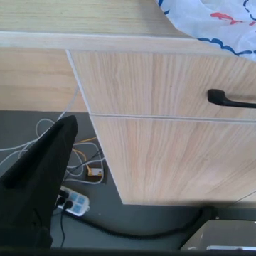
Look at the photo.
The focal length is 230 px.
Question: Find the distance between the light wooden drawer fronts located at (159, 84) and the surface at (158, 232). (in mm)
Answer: 809

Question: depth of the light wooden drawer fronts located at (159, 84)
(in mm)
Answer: 279

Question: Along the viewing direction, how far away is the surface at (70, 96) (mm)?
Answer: 1073

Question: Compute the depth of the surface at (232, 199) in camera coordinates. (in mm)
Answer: 810

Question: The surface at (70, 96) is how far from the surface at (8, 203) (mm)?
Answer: 1034

